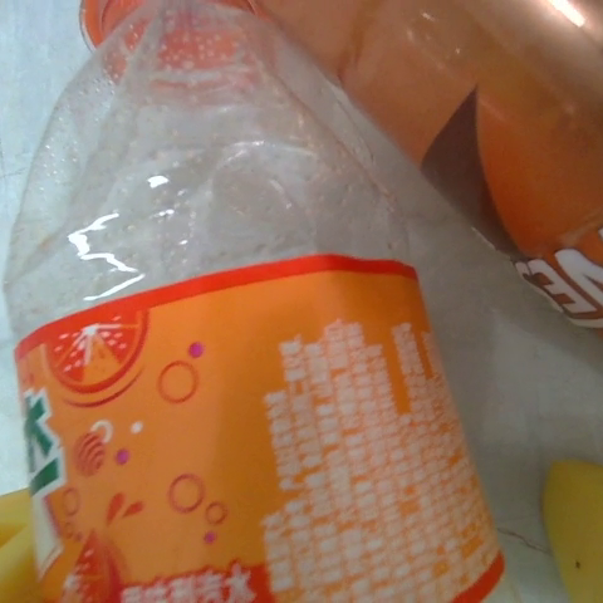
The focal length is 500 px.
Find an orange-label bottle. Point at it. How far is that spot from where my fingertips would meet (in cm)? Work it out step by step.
Where the fingertips would meet: at (338, 489), depth ≈ 9.3 cm
Orange-label bottle: at (245, 430), depth ≈ 4.9 cm
Forward = object depth − fingertip depth = 4.9 − 9.3 = -4.4 cm
Right of the fingertips ≈ -1.0 cm
Down from the fingertips ≈ -2.3 cm
Total distance = √(forward² + right² + down²) = √((-4.4)² + (-1.0)² + (-2.3)²) = 5.1 cm
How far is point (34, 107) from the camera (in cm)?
11.2
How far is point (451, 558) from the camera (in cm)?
5.4
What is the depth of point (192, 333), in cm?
5.1
